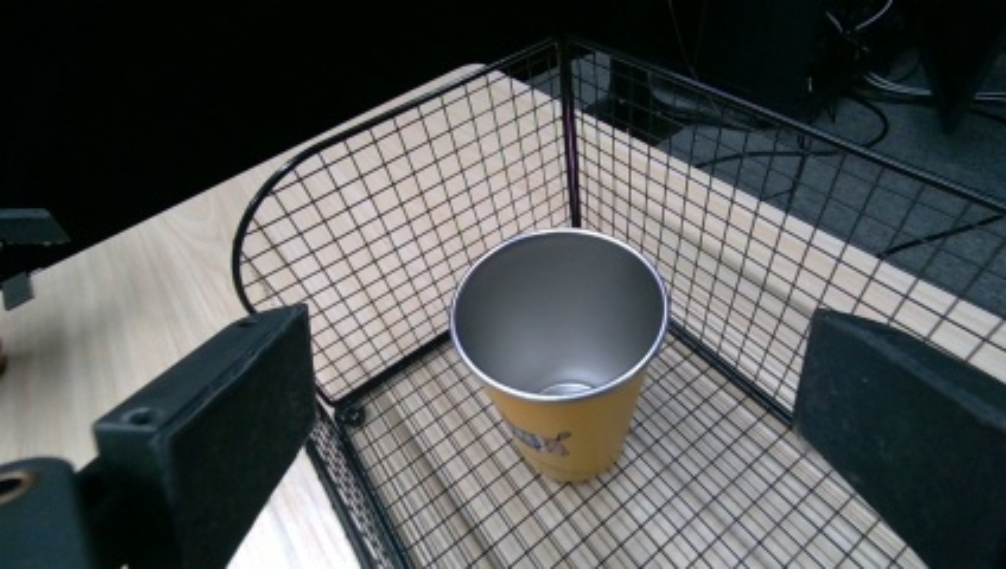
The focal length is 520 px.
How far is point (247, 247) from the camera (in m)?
0.452
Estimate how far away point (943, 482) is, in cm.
6.5
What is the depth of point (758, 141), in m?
1.434
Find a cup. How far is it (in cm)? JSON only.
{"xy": [561, 297], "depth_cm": 25.9}
